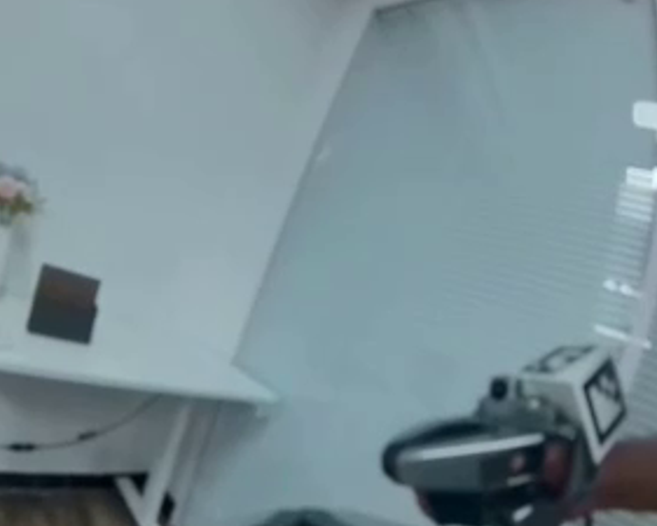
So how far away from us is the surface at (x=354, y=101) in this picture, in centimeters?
133.8 centimeters

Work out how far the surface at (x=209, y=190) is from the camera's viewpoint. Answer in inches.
53.5 inches

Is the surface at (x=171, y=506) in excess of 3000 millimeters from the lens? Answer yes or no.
no

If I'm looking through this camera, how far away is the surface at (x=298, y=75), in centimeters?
159.3 centimeters

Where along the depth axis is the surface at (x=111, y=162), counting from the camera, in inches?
42.6 inches

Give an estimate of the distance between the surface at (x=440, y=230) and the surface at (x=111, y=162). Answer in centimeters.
107.1 centimeters

